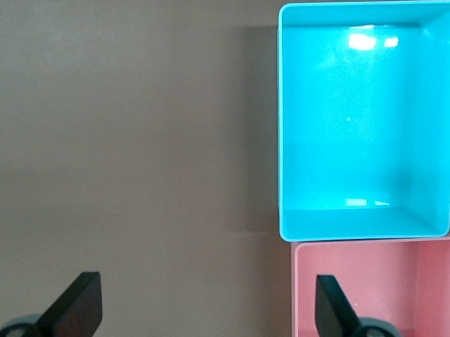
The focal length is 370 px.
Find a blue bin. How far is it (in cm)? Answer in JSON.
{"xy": [371, 71], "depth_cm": 56.9}
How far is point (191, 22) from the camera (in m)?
0.554
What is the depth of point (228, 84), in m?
0.570
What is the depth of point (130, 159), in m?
0.589
